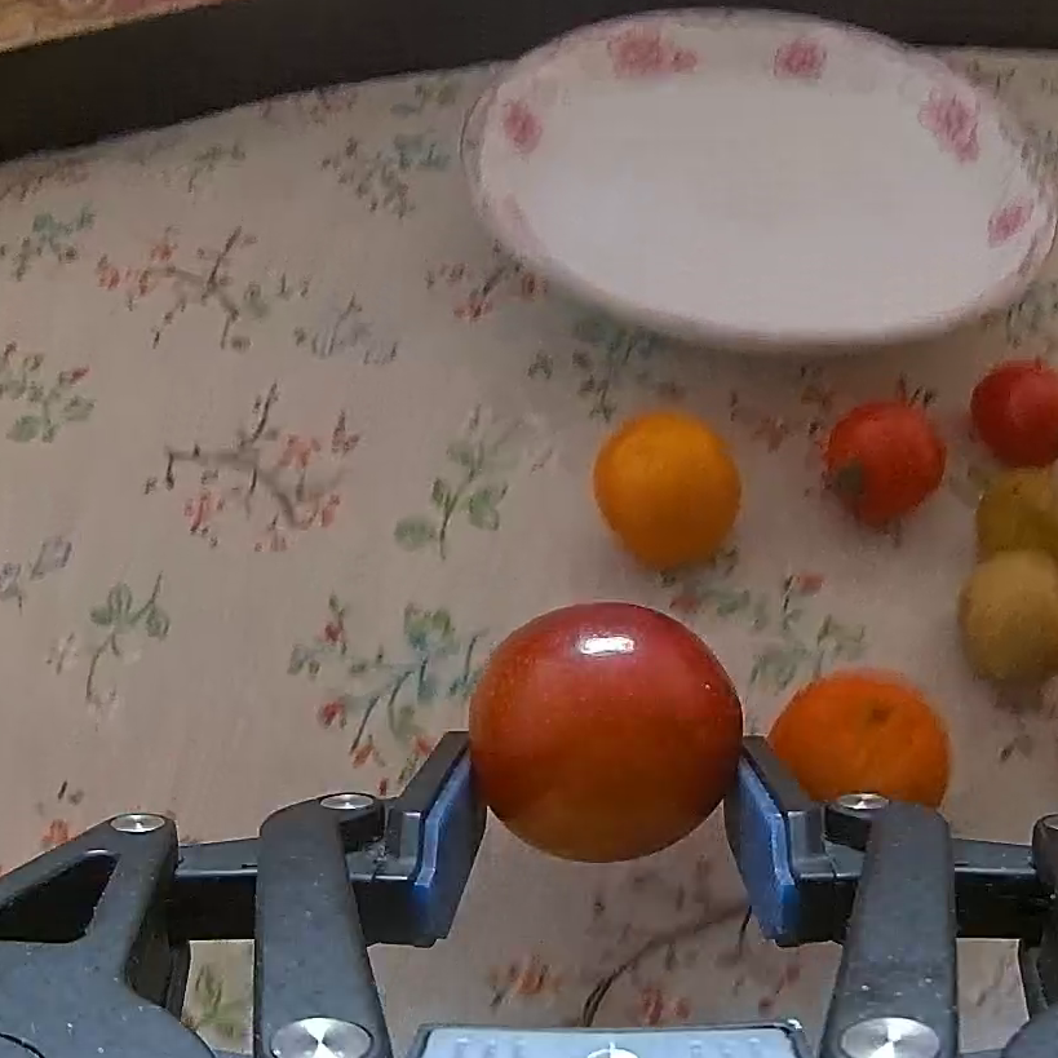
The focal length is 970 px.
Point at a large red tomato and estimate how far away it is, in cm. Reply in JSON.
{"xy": [602, 715], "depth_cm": 13.0}
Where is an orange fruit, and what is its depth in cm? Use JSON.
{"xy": [667, 487], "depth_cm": 20.3}
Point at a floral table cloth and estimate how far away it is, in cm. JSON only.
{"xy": [200, 452], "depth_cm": 24.0}
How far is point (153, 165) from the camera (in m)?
0.323
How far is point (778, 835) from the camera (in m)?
0.110
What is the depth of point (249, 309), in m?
0.273
